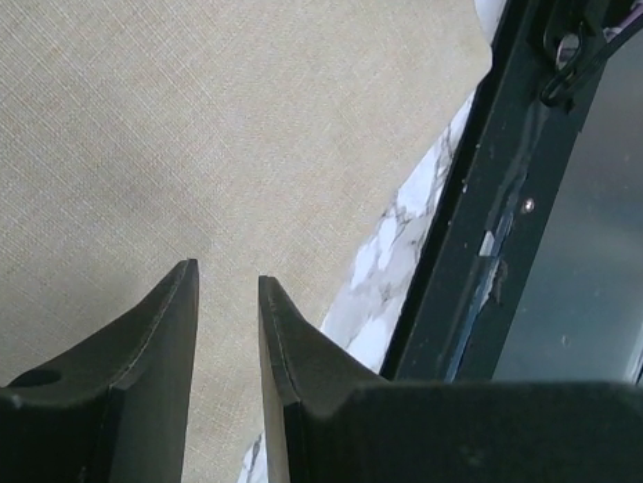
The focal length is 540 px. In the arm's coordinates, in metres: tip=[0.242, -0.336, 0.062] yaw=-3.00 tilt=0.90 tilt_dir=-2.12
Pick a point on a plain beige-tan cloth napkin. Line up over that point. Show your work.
Plain beige-tan cloth napkin: pixel (76, 87)
Spot straight below the gripper: (146, 251)
Offset right in the image ≈ -0.022 m
Offset up in the image ≈ 0.054 m
Image right, in the arm's axes = (cos(yaw), sin(yaw)) = (cos(-3.00), sin(-3.00)) = (-0.990, -0.141)
Image up, in the arm's axes = (-sin(yaw), cos(yaw)) = (0.141, -0.990)
Move = offset right * image right + offset up * image up = -0.022 * (-0.990, -0.141) + 0.054 * (0.141, -0.990) = (0.029, -0.050) m
New position = tip + move = (0.242, -0.336) + (0.029, -0.050) = (0.271, -0.386) m
Length of the move = sqrt(0.029^2 + (-0.050)^2) = 0.058 m
Already lined up (within 0.02 m)? 0.058 >= 0.02, so no
